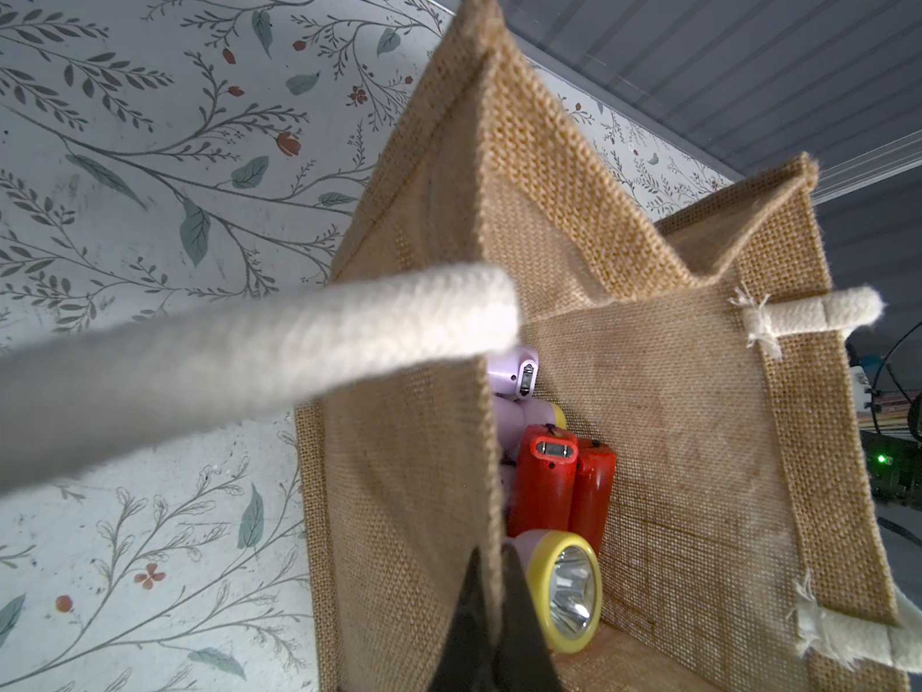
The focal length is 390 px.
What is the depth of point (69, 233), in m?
0.217
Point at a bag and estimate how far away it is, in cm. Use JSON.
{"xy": [743, 515], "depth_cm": 20.5}
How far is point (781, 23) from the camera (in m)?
0.433
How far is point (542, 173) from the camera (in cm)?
9.1
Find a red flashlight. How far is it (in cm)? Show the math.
Pixel: (543, 479)
Endpoints: (515, 478), (573, 487)
Span in pixels = sqrt((573 - 515)**2 + (487 - 478)**2) = 59 px
Physical span ~ 3.7 cm
Depth = focal length * physical span / span in pixels = 390 * 3.7 / 59 = 24.5 cm
